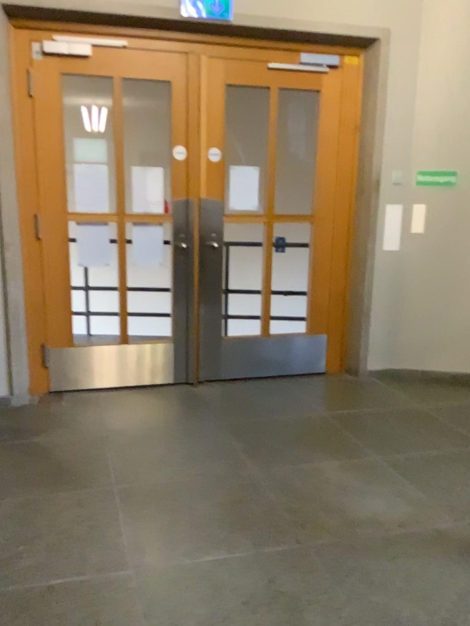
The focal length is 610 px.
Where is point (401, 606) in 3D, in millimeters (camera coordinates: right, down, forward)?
(569, 1001, 2080)

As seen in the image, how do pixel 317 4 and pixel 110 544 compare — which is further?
pixel 317 4

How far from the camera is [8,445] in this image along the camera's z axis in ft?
10.9

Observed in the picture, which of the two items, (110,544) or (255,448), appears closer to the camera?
(110,544)

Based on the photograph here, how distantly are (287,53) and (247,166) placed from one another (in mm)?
789

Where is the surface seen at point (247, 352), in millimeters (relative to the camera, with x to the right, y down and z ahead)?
(91, 299, 4581)

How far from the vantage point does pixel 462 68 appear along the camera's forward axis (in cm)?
430

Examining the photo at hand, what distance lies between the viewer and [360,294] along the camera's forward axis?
14.9 ft

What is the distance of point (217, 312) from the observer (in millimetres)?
4446

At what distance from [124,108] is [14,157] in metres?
0.80

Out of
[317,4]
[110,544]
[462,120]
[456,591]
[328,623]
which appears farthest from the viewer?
[462,120]

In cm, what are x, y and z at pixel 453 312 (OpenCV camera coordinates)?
(163, -1, 460)

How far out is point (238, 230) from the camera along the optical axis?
4.40 meters

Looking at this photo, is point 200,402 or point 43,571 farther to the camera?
point 200,402

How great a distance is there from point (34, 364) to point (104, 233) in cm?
99

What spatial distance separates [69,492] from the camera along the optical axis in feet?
9.26

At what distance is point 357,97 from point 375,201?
73cm

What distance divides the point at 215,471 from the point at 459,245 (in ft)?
8.55

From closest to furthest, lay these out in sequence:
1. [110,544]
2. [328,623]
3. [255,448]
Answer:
[328,623] → [110,544] → [255,448]

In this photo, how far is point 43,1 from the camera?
3.63m

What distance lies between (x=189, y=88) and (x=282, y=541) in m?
2.95

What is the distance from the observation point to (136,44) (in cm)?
393

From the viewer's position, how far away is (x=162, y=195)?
422 centimetres
